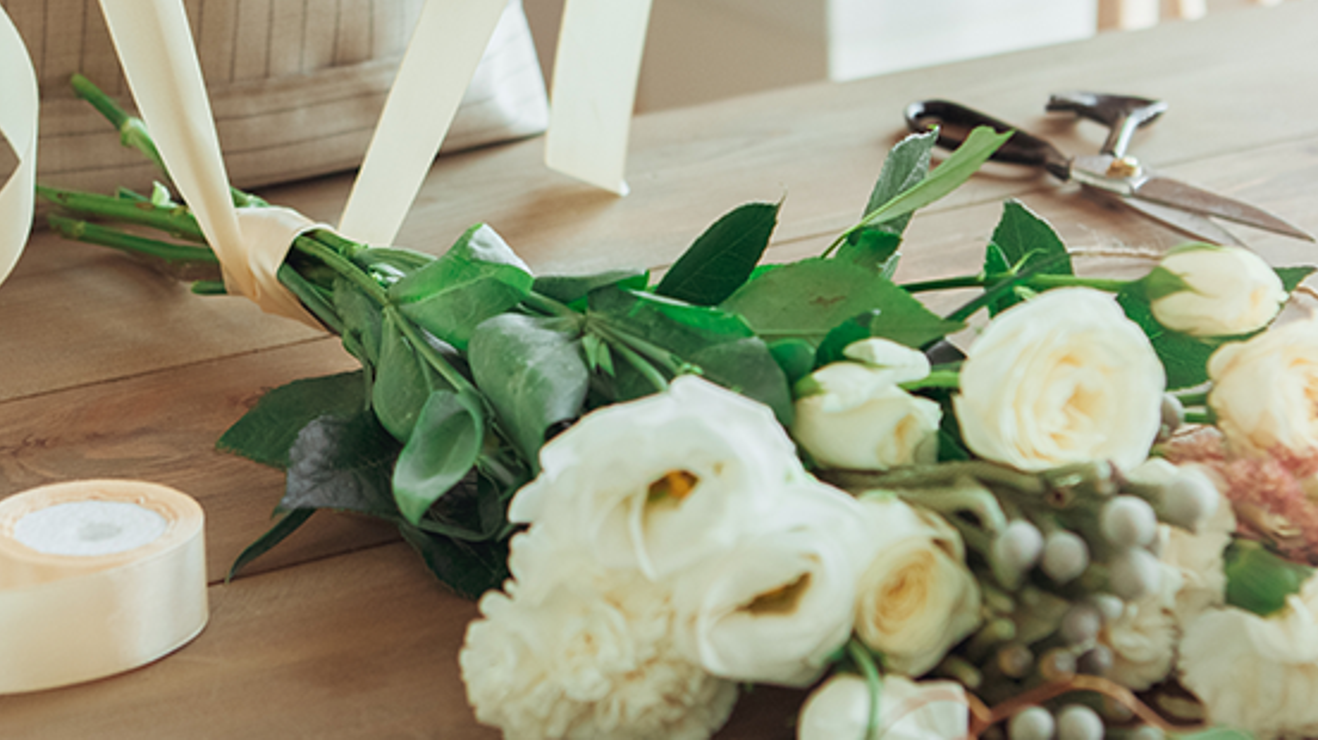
Q1. Find the distance between the scissors and the camera.
A1. 1.175 m

